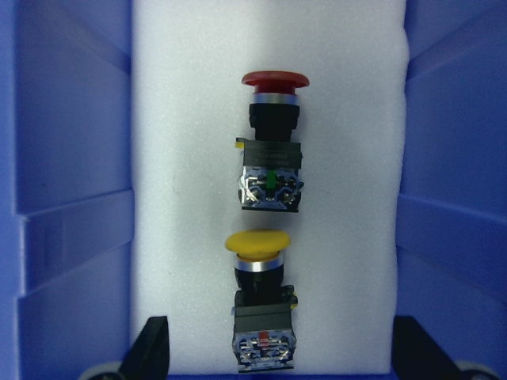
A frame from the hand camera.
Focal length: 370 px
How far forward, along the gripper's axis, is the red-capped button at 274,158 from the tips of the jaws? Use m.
About 0.050 m along the axis.

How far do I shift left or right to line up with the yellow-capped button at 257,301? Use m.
It comes to 0.012 m to the left.

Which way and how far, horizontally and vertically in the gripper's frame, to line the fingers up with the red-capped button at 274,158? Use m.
You'd move 0.002 m to the left and 0.070 m up.

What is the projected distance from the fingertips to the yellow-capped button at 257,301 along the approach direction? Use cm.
5.2 cm in the pointing direction.

